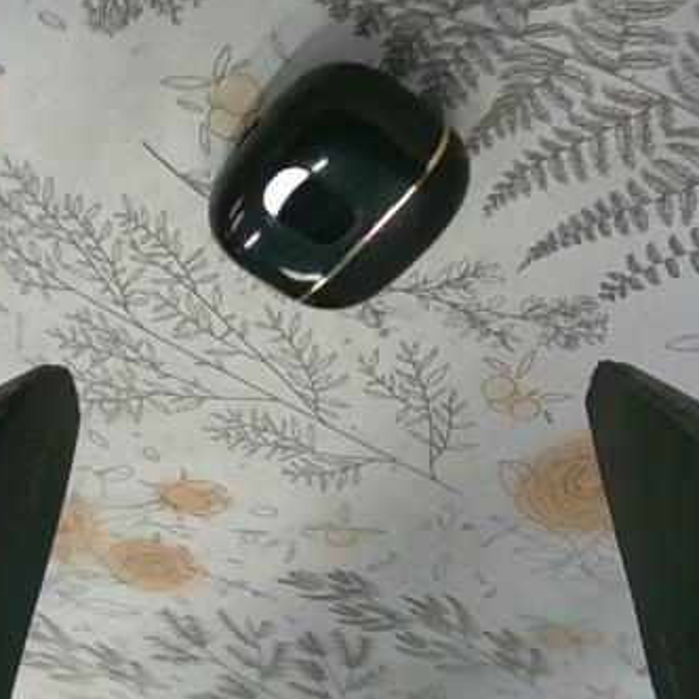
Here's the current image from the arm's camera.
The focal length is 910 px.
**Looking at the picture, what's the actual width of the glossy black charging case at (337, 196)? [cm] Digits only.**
4.4

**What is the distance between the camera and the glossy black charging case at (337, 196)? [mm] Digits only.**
181

